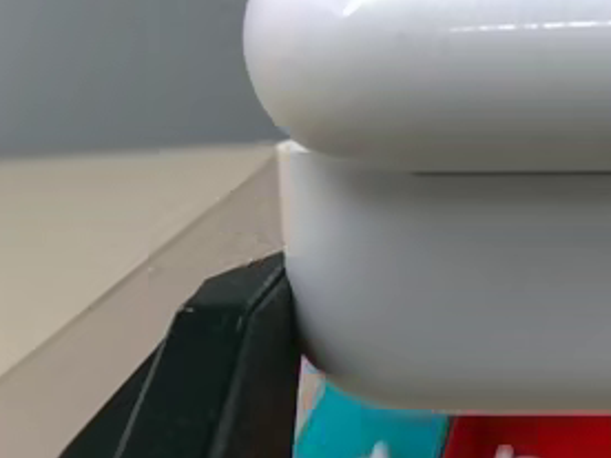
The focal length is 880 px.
| camera-to-surface at <206, 381> distance (centimeters) | 7 |
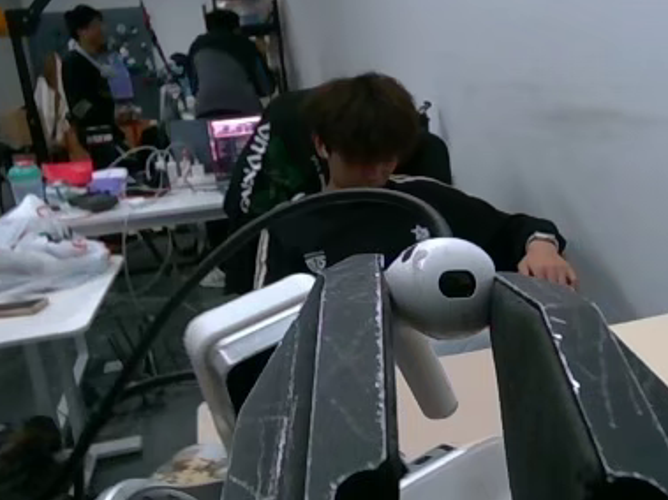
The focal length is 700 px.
| camera-to-earbud near <436, 289> distance (centimeters) | 10 |
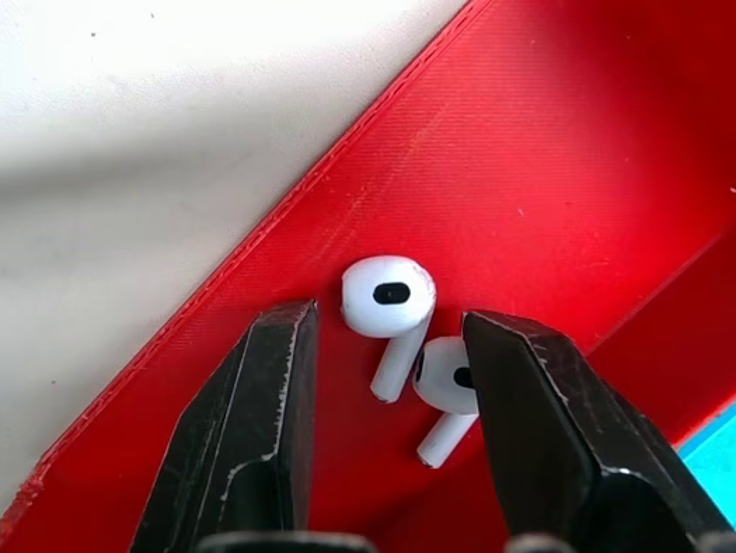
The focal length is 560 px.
| camera-to-surface at <220, 414> distance (centimeters) | 7 |
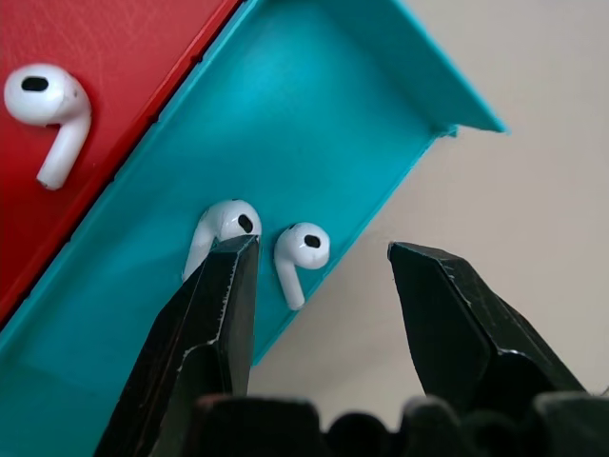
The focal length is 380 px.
| camera-to-surface at <358, 120> distance (centimeters) | 13 |
